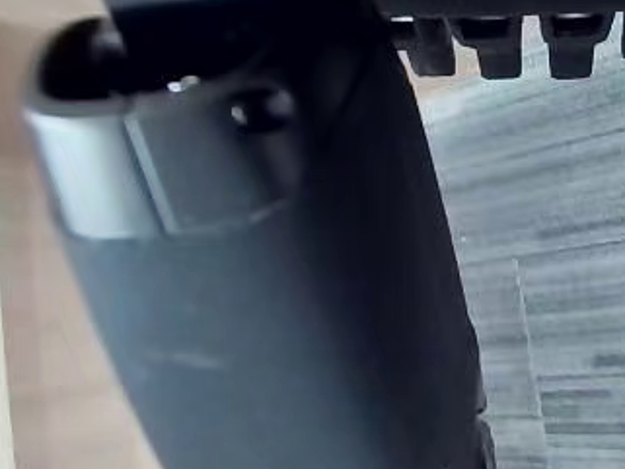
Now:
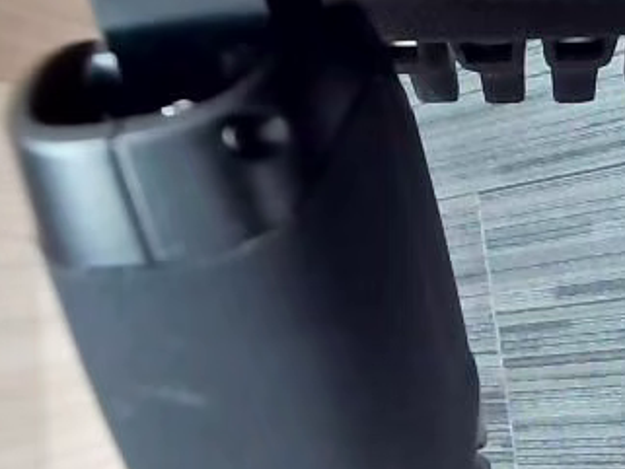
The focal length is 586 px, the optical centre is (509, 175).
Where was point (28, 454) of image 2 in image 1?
out of view
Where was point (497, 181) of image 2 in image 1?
[535, 247]
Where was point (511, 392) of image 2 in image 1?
[551, 457]
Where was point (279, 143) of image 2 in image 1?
on the gripper
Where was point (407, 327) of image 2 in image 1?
on the gripper
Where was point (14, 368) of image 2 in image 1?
[106, 423]
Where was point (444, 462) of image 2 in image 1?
on the gripper
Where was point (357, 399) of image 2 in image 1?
on the gripper
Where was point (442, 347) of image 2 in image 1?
on the gripper
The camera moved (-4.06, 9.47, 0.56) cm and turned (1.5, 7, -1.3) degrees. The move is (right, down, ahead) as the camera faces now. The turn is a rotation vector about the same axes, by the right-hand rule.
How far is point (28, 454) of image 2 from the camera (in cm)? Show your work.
In image 1: out of view, so can't triangulate
Estimated depth ≈ 61.8 cm
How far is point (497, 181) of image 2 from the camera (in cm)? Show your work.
In image 1: (535, 247)
Lens distortion: small
Corrected for the turn = (535, 247) rotated by (-1.5, -7, 1.3) degrees = (461, 263)
Disparity in y = 263 - 181 = 82 px
Pixels from centre = 263 - 175 = 88 px
Depth = (focal length × move down - pixels from centre × move ahead) / disparity = (586 × 9.47 - 88 × 0.56) / 82 = (5549.42 - 49.28) / 82 = 5500.14 / 82 = 67.1 cm
